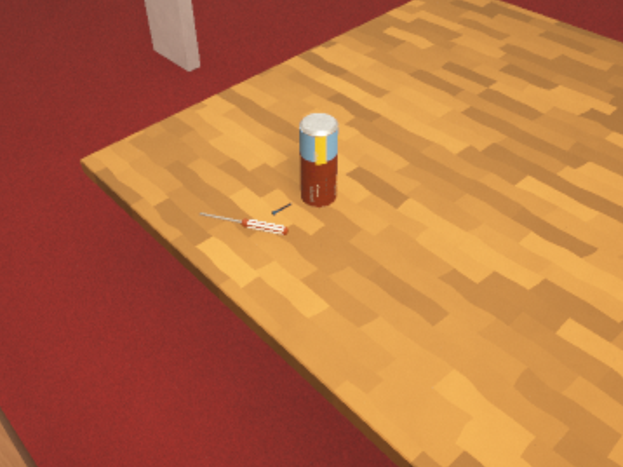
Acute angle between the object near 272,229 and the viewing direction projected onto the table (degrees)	73
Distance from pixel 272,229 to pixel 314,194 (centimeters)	8
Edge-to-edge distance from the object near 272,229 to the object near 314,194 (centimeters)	6
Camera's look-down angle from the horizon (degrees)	44
